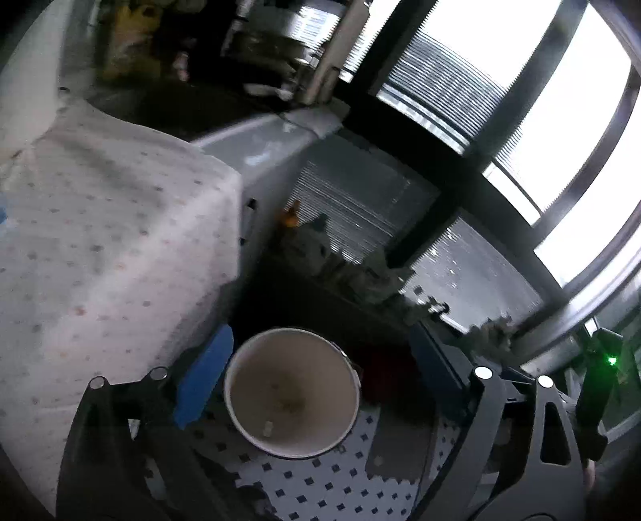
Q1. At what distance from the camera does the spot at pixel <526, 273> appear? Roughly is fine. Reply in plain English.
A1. The spot at pixel <526, 273> lies at roughly 74 cm from the camera.

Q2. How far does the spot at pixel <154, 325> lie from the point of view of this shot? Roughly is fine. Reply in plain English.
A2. The estimated depth of the spot at pixel <154, 325> from the camera is 22 cm.

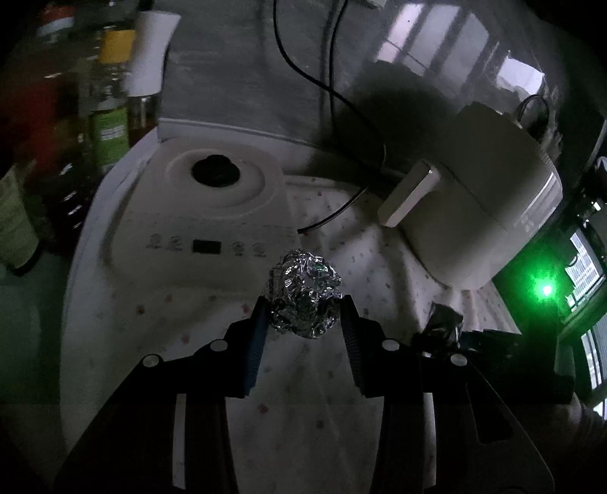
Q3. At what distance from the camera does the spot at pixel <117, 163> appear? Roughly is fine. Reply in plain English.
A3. The spot at pixel <117, 163> lies at roughly 17 cm from the camera.

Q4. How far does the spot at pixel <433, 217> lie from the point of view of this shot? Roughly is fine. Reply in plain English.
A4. The estimated depth of the spot at pixel <433, 217> from the camera is 30 cm.

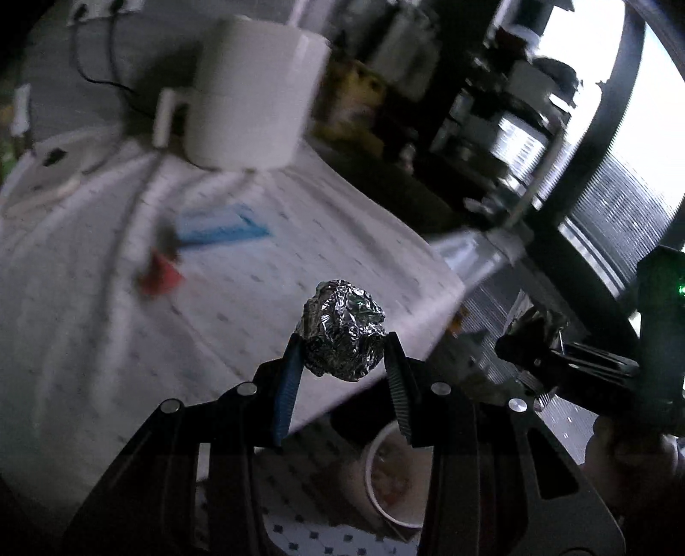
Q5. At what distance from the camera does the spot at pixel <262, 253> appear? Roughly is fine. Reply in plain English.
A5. The spot at pixel <262, 253> lies at roughly 28 cm from the camera.

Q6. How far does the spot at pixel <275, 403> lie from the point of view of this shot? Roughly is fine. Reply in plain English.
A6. The estimated depth of the spot at pixel <275, 403> from the camera is 7 cm.

